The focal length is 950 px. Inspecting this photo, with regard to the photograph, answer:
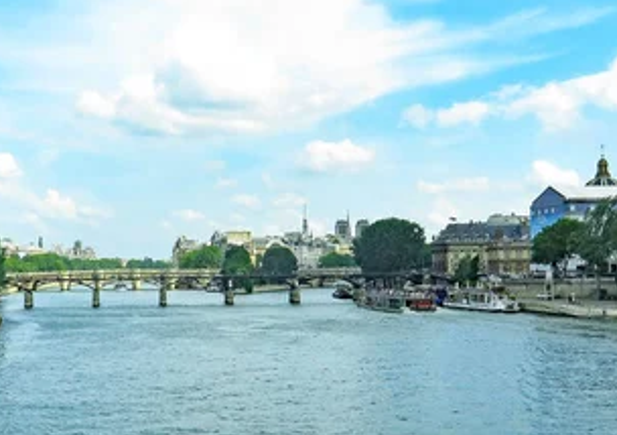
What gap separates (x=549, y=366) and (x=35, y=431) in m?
36.1

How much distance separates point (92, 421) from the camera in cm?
3955

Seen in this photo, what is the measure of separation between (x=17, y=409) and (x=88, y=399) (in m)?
4.33

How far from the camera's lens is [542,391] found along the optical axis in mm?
50099

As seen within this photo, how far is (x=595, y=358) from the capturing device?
6714 cm

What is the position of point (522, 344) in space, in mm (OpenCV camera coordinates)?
(17377, 10456, 79333)

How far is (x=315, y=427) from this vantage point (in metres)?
38.7

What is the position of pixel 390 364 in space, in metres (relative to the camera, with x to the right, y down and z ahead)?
(5.43, 9.81, 63.47)

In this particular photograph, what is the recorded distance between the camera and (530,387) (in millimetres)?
51609

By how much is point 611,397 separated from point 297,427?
17.9 m

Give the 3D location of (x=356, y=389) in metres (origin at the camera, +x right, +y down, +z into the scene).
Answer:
(2.55, 9.21, 50.90)

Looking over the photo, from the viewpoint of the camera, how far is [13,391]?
49613mm

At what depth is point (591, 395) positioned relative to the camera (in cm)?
4885

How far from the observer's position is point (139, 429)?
37.6 meters

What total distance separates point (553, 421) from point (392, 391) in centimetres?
1100

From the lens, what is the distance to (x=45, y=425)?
1518 inches
